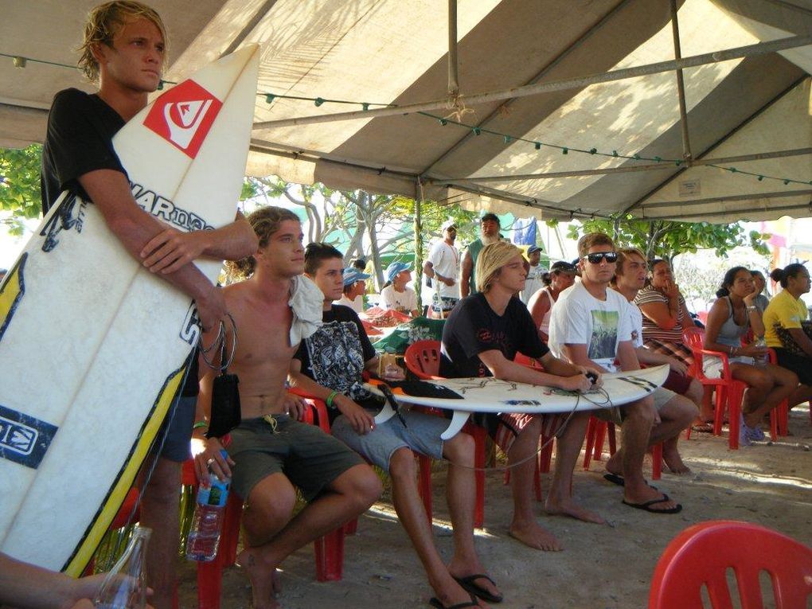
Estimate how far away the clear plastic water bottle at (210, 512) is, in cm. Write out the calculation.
Edges: (215, 475), (199, 562)
Physical size ≈ 29.3 cm
Apparent size = sqrt((215 - 199)^2 + (562 - 475)^2) = 88 px
Focal length ≈ 720 px
Distance = focal length * physical size / apparent size = 720 * 29.3 / 88 = 239.7 cm
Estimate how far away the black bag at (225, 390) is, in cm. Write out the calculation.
Edges: (223, 342), (212, 438)
Physical size ≈ 33.1 cm
Apparent size = sqrt((223 - 212)^2 + (438 - 342)^2) = 97 px
Distance = focal length * physical size / apparent size = 720 * 33.1 / 97 = 245.7 cm
